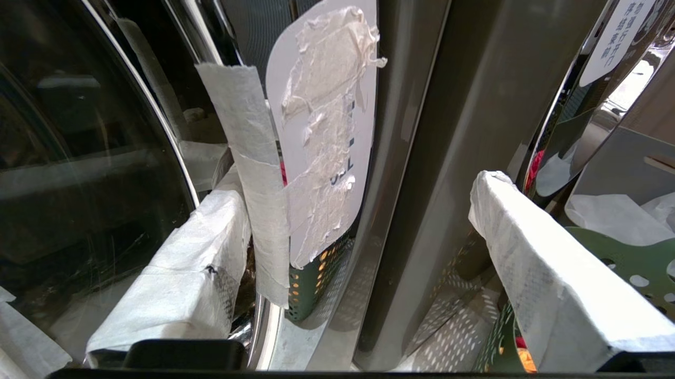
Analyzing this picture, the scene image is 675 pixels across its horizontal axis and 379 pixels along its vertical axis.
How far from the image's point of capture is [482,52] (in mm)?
191

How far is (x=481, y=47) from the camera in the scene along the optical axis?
0.620 ft
